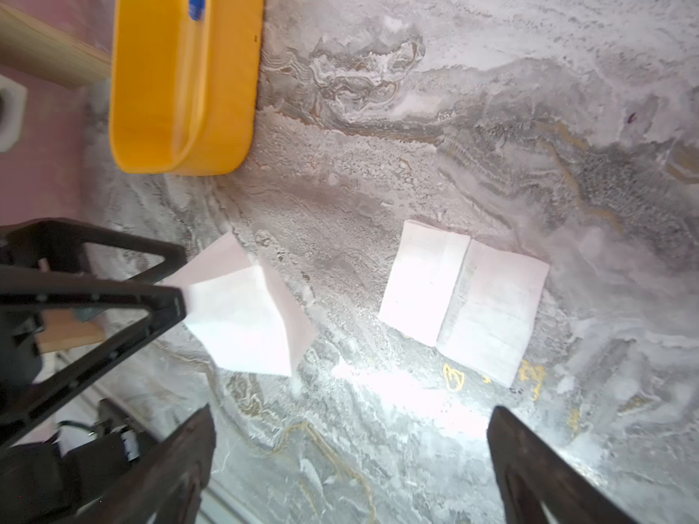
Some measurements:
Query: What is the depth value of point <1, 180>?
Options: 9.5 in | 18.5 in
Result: 18.5 in
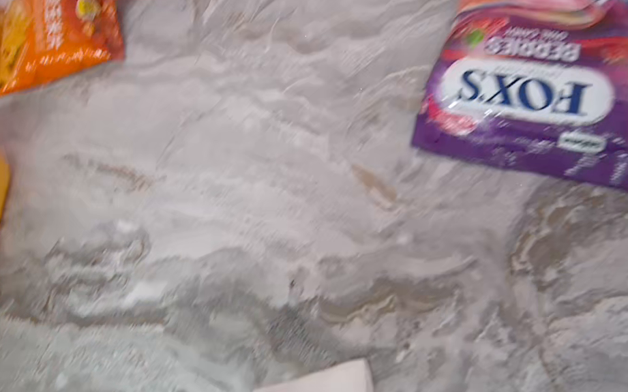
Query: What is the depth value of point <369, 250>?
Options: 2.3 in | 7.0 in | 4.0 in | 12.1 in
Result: 12.1 in
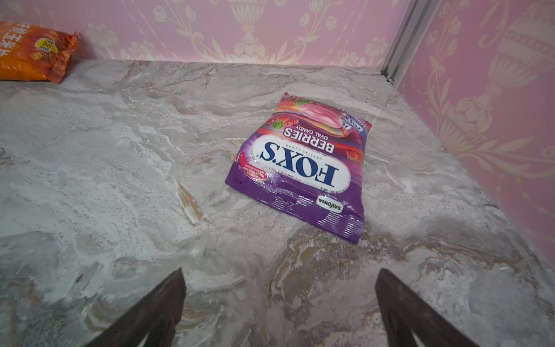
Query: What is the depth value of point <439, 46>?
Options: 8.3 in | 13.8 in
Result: 13.8 in
